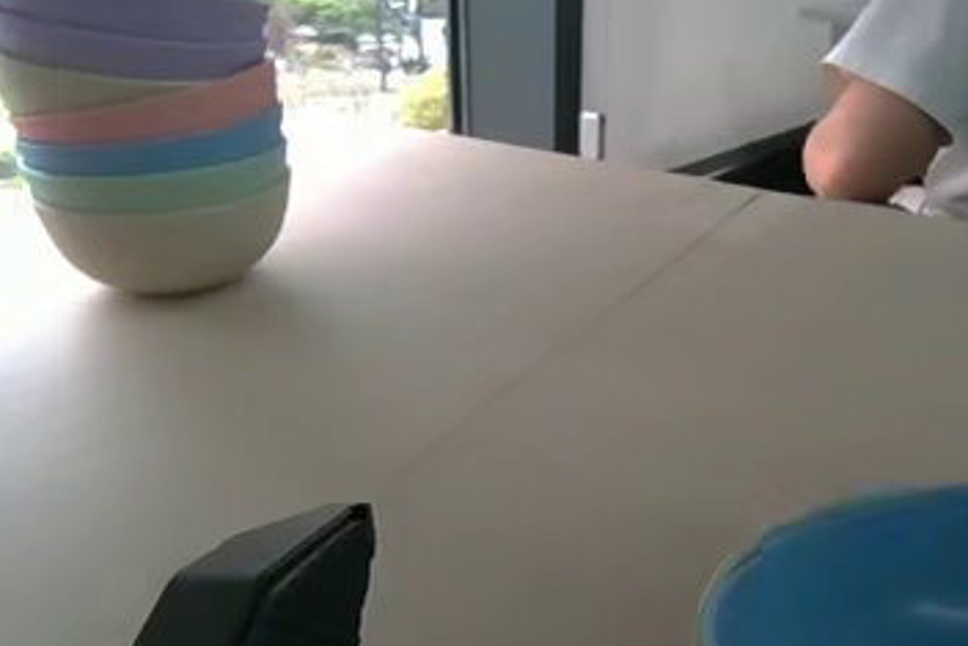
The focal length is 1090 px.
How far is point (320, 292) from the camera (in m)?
0.552
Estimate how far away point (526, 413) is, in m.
0.443
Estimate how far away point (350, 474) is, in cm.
40.1
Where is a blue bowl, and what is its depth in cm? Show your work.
Position in the image: (251, 136)
Endpoints: (25, 166), (281, 132)
Size in the image = √((281 - 25)² + (166 - 132)²) = 258 px
Physical size ≈ 12.3 cm
Distance from the camera = focal length × physical size / size in the image = 1090 × 12.3 / 258 = 52.0 cm
